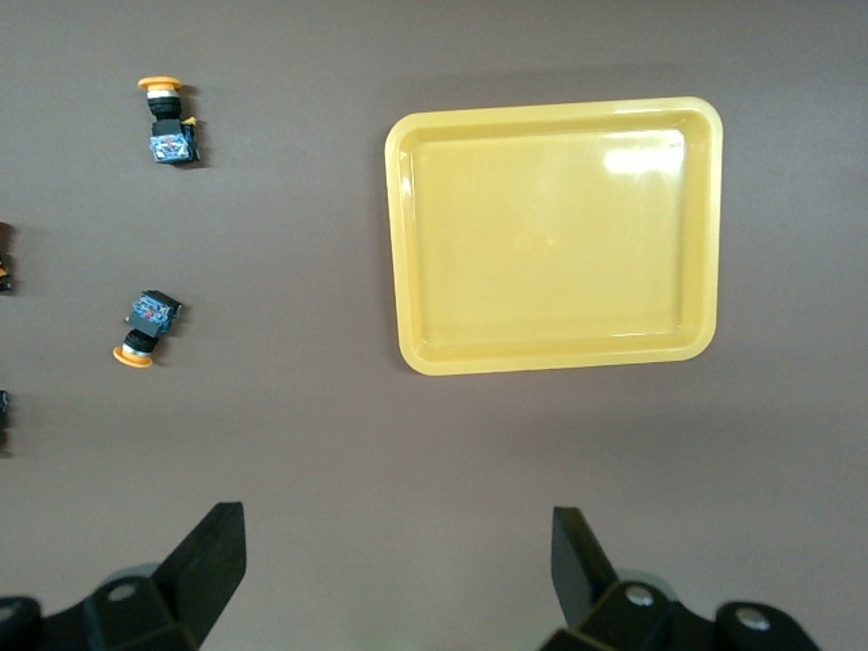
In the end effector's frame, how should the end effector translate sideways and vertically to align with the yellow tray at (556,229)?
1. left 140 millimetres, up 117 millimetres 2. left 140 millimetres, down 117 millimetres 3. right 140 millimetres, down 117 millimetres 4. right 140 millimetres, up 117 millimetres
4
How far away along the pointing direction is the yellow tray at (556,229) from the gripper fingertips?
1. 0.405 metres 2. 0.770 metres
1
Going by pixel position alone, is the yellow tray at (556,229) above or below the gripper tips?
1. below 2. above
2
